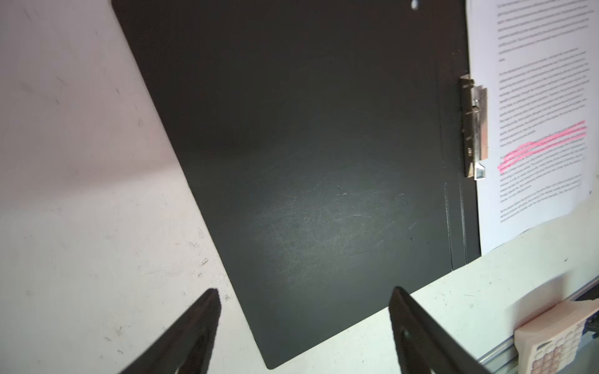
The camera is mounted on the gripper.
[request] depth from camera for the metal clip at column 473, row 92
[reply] 206 mm
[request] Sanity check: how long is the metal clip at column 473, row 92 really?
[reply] 99 mm
